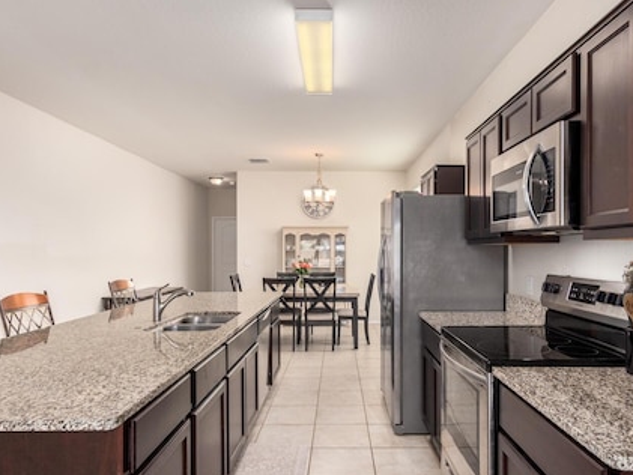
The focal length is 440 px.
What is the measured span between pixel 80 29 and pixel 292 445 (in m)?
2.91

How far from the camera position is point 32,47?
2991 millimetres

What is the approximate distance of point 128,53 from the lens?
3.05 m

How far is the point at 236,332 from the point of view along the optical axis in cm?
244

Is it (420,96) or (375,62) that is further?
(420,96)

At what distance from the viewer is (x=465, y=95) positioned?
381 cm

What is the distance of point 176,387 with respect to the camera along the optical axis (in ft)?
5.29

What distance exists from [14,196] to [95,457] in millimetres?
3637

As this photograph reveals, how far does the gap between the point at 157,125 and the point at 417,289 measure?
339 cm

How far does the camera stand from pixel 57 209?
185 inches

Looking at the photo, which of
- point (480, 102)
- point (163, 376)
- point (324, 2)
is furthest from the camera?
point (480, 102)

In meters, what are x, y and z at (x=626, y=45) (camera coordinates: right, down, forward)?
(0.96, -0.59, 1.35)

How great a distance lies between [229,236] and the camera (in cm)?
995

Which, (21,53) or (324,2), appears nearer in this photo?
(324,2)

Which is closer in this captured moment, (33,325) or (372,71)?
(372,71)

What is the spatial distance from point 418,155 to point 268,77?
342 centimetres

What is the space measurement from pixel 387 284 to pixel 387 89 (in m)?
1.62

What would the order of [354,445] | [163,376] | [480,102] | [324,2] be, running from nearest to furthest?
[163,376] → [324,2] → [354,445] → [480,102]

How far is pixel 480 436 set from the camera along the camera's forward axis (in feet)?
5.51

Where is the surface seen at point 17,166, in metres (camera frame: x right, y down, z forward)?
(-2.68, -0.64, 4.09)

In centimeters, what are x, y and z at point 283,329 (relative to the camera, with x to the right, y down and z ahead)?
(-51, 145, 689)

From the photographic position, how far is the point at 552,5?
2.38m

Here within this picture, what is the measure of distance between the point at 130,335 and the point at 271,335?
1.76 meters
